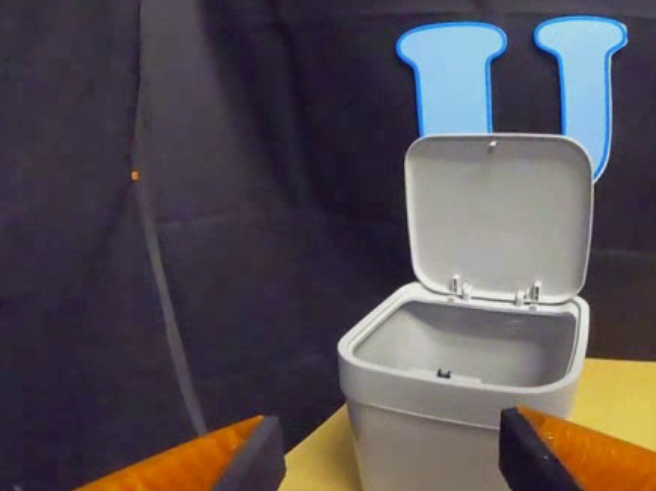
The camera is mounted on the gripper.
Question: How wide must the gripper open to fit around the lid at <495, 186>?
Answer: That'd be about 19.7 cm.

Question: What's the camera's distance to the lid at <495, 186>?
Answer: 48.1 cm, roughly.

